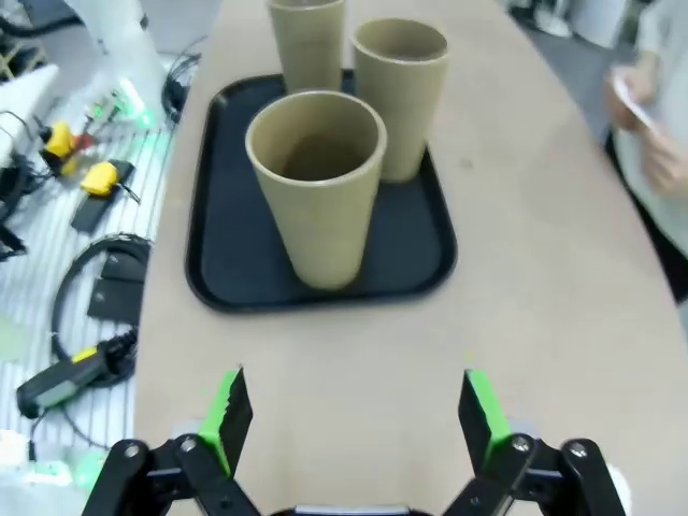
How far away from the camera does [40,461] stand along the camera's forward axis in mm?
344

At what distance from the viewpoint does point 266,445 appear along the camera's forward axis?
292 mm

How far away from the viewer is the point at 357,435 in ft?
0.98

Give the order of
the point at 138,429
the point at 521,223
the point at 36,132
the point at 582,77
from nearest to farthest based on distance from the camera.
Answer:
1. the point at 138,429
2. the point at 521,223
3. the point at 36,132
4. the point at 582,77

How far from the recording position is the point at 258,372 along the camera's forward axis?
321mm

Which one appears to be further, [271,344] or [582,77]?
[582,77]

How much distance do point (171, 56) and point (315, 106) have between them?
0.74m

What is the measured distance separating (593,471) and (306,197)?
0.636 feet

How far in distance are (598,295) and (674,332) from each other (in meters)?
0.12

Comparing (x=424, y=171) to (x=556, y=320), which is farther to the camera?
(x=424, y=171)

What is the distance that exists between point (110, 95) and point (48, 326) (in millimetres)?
455

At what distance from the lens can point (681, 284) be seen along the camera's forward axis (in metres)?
0.50

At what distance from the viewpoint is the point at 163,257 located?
37.2cm

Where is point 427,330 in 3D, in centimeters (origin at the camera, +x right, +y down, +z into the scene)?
(7.2, 5.4, 34.0)

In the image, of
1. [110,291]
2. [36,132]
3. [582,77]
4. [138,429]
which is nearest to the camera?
[138,429]

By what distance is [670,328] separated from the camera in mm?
337

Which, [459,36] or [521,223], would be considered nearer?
[521,223]

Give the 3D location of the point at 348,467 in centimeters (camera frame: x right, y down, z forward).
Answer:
(0.2, 15.8, 28.5)

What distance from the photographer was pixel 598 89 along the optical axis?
1.94 m

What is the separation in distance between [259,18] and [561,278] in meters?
0.66

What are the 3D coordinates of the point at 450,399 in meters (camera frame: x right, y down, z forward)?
(0.089, 0.110, 0.312)

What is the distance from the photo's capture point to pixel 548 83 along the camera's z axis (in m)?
0.53

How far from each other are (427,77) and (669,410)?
41.5cm
